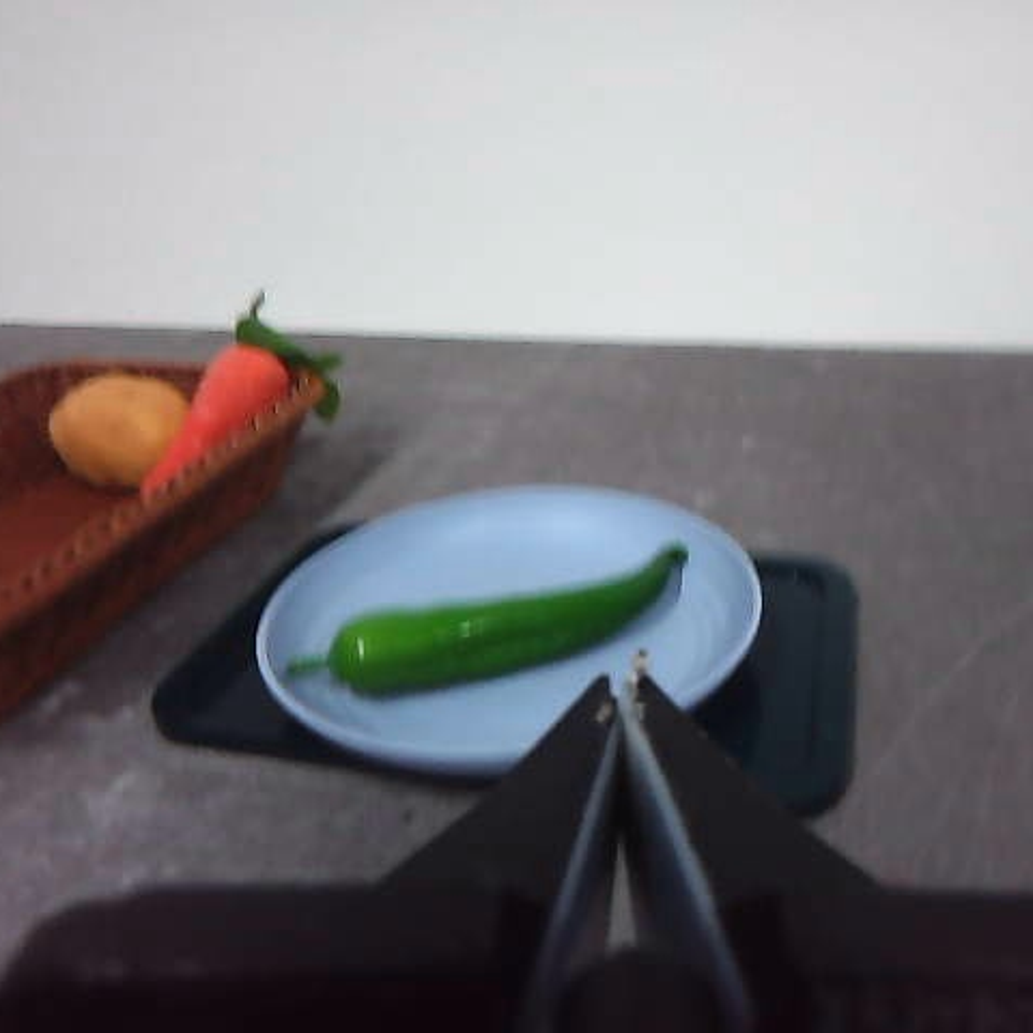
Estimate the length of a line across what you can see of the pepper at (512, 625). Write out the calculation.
Actual size ≈ 14.0 cm
Opposite edges: (326, 669), (660, 592)
Size in pixels = sqrt((660 - 326)^2 + (669 - 592)^2) = 343 px
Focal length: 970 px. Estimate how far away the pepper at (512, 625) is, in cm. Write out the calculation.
Distance = focal length * actual size / size in pixels = 970 * 14.0 / 343 = 39.6 cm
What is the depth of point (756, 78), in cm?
68.4
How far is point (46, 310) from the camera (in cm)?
88.2
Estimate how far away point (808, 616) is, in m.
0.43
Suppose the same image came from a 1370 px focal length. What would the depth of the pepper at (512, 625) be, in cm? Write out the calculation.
Distance = focal length * actual size / size in pixels = 1370 * 14.0 / 343 = 55.9 cm
